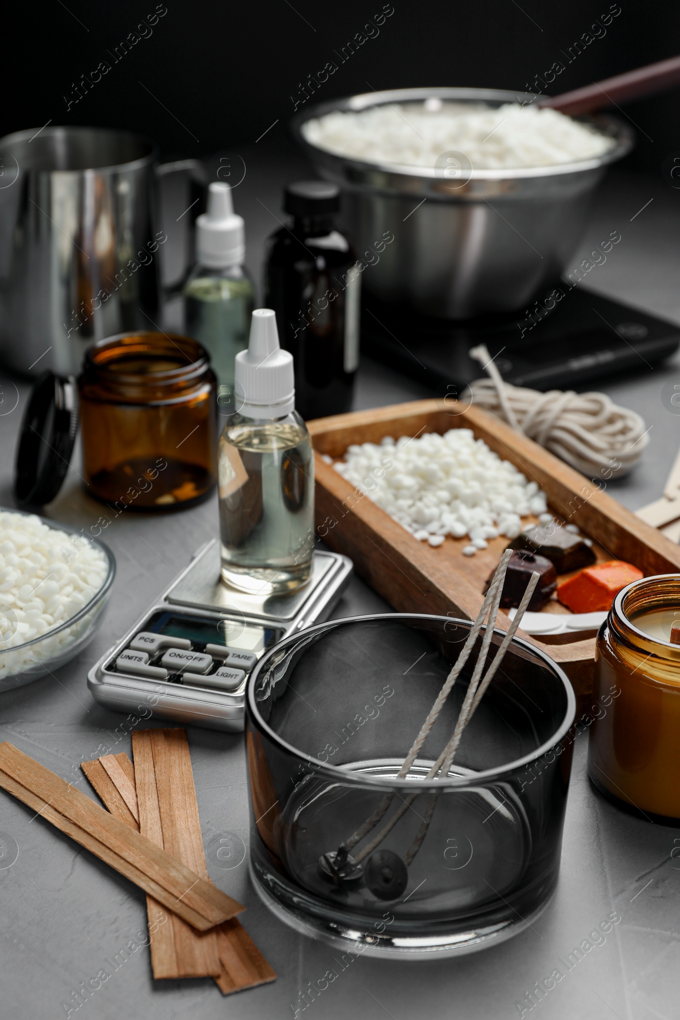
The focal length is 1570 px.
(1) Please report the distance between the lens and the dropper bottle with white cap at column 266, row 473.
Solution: Approx. 0.599 m.
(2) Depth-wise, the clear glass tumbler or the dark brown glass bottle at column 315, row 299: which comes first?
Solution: The clear glass tumbler.
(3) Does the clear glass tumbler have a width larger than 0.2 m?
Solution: No.
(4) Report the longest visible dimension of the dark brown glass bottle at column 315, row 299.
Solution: Approx. 0.109 m.
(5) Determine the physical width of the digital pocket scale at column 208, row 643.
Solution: Approx. 0.059 m.
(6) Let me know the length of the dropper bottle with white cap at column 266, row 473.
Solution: Approx. 0.109 m.
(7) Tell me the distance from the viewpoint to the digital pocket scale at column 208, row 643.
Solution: Approx. 0.580 m.
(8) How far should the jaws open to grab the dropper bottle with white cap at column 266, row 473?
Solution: Approx. 0.036 m.
